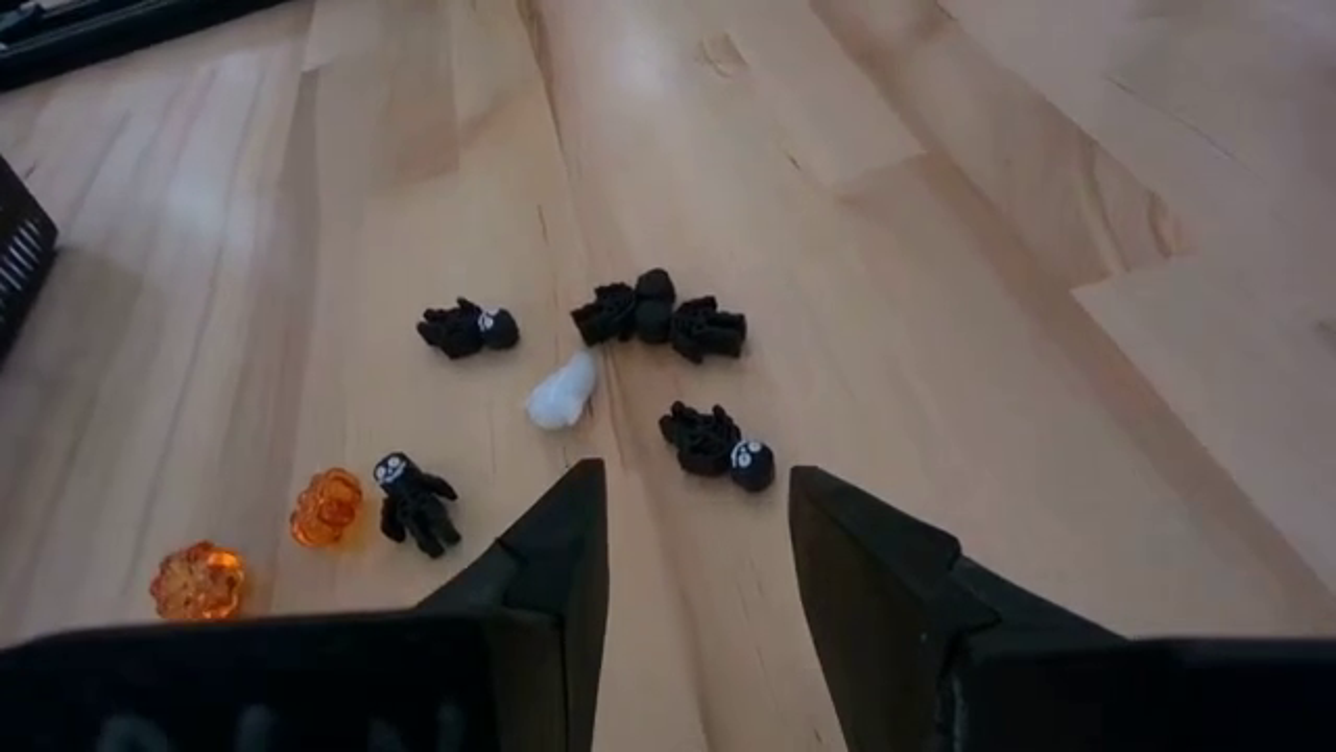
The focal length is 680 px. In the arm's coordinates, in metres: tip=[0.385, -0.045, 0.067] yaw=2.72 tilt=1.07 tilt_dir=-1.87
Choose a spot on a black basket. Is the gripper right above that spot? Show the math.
Black basket: at (38, 247)
Where the gripper would land: (776, 639)
Offset right in the picture ≈ -0.317 m
Offset up in the picture ≈ 0.189 m
Picture right, in the arm's axes = (cos(yaw), sin(yaw)) = (cos(2.72), sin(2.72)) = (-0.912, 0.409)
Picture up, in the arm's axes = (-sin(yaw), cos(yaw)) = (-0.409, -0.912)
Move = offset right × picture right + offset up × picture up = -0.317 × (-0.912, 0.409) + 0.189 × (-0.409, -0.912) = (0.212, -0.302) m
Target = tip + move = (0.385, -0.045) + (0.212, -0.302) = (0.597, -0.347) m
Length of the move = √(0.212² + (-0.302)²) = 0.369 m
Lined up (within 0.02 m)? 0.369 ≥ 0.02, so no
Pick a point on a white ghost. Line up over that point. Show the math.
White ghost: at (558, 397)
Where the gripper would land: (776, 639)
Offset right in the picture ≈ -0.055 m
Offset up in the picture ≈ 0.069 m
Picture right, in the arm's axes = (cos(yaw), sin(yaw)) = (cos(2.72), sin(2.72)) = (-0.912, 0.409)
Picture up, in the arm's axes = (-sin(yaw), cos(yaw)) = (-0.409, -0.912)
Move = offset right × picture right + offset up × picture up = -0.055 × (-0.912, 0.409) + 0.069 × (-0.409, -0.912) = (0.022, -0.085) m
Target = tip + move = (0.385, -0.045) + (0.022, -0.085) = (0.407, -0.130) m
Length of the move = √(0.022² + (-0.085)²) = 0.088 m
Lined up to begin with (within 0.02 m)? 0.088 ≥ 0.02, so no
